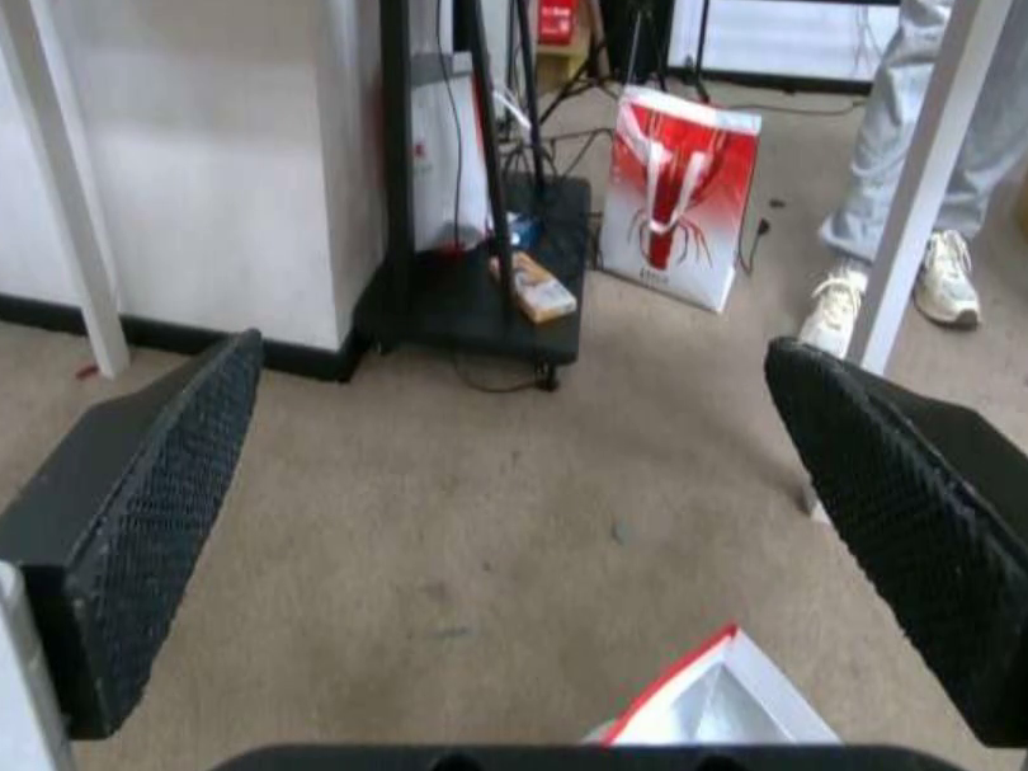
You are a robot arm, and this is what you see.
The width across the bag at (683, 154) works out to 28 centimetres.
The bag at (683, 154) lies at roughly 125 centimetres from the camera.
